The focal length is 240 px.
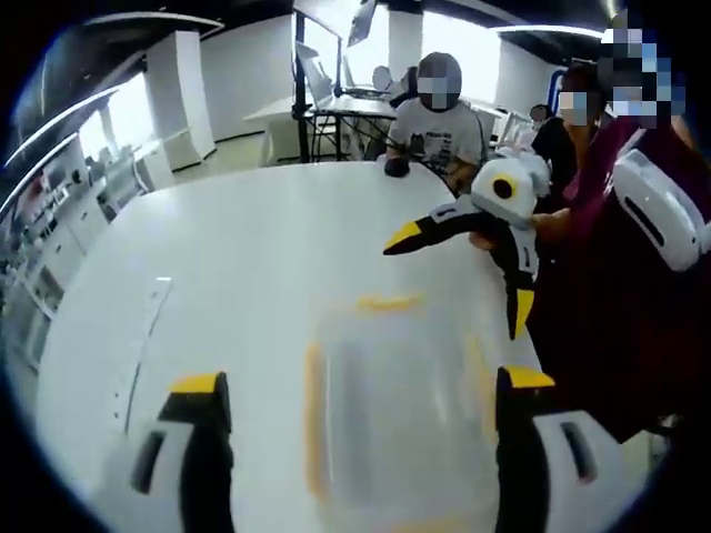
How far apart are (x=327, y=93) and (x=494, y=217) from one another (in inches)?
31.52

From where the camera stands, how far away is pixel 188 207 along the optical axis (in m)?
0.502

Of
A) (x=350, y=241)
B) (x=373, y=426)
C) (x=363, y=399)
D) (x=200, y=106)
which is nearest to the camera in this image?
(x=373, y=426)

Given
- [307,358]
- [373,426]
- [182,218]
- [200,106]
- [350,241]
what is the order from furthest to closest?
[200,106], [182,218], [350,241], [307,358], [373,426]

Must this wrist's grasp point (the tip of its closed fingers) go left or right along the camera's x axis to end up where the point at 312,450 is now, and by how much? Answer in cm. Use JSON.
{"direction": "left", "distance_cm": 4.5}

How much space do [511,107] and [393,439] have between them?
20.149 ft

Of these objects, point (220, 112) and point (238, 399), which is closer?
point (238, 399)

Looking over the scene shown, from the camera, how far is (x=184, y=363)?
22.8 centimetres

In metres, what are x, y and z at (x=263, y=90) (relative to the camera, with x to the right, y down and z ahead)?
(-1.768, -3.221, 3.129)

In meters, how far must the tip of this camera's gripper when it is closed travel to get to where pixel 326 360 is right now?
0.146

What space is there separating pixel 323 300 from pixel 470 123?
1029 millimetres

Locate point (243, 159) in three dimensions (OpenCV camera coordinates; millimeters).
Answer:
(-1646, -1506, 2774)

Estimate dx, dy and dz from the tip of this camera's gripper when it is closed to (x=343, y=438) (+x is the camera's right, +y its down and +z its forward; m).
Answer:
(-0.014, 0.124, 0.065)

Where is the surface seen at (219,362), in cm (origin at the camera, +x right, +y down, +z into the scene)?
(-17.7, 12.2, 23.8)

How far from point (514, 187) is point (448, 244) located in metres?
0.204

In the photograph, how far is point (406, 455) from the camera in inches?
6.84

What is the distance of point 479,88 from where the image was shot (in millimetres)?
3316

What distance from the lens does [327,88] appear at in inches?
27.92

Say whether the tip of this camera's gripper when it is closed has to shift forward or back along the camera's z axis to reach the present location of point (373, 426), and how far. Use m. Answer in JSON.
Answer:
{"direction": "forward", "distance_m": 0.074}

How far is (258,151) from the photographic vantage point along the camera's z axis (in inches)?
116.66

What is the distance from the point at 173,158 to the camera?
257.3 cm

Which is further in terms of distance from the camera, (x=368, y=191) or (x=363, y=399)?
(x=368, y=191)

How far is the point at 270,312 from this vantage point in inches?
11.61

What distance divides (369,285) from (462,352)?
0.516 ft

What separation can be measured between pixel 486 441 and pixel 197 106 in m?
4.760

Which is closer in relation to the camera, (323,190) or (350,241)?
(350,241)

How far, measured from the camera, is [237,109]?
127.69 inches
